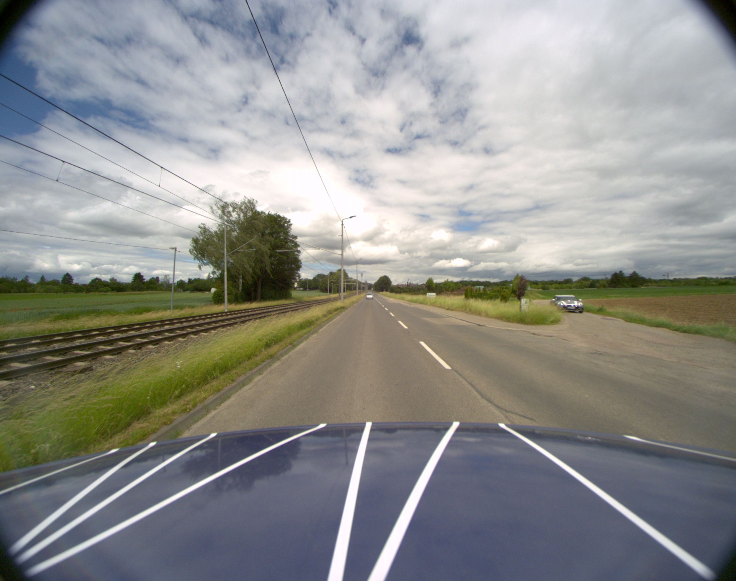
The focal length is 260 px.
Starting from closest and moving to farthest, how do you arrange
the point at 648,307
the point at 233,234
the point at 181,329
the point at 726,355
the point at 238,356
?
the point at 238,356
the point at 726,355
the point at 181,329
the point at 648,307
the point at 233,234

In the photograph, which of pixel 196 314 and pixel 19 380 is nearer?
pixel 19 380

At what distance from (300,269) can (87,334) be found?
39.5 metres

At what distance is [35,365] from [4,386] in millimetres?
2198

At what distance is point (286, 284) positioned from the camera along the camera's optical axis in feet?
189

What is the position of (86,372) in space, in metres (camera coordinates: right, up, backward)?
(-6.54, -1.84, -5.98)

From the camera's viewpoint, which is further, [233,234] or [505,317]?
[233,234]

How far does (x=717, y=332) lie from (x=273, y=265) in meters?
50.2

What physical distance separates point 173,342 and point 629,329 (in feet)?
60.5

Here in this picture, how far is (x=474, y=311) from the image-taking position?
18.2 metres

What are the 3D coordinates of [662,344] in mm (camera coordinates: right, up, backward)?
(9241, -1614, -8142)

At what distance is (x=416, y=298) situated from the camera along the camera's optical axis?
134ft

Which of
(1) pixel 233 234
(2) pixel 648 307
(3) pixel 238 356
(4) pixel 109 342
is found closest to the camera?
(3) pixel 238 356

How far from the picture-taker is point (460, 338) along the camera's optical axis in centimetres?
916

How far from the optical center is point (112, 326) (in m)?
14.2

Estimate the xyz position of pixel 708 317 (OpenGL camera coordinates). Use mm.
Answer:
(24749, -1754, -18841)

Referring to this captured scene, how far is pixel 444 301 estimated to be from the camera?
26095 mm

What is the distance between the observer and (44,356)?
743cm

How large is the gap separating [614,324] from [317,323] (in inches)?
590

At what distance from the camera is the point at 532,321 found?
1240 centimetres

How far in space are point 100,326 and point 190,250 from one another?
2768cm

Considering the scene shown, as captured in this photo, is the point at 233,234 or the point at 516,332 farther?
the point at 233,234

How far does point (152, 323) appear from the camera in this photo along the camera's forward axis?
46.2 feet
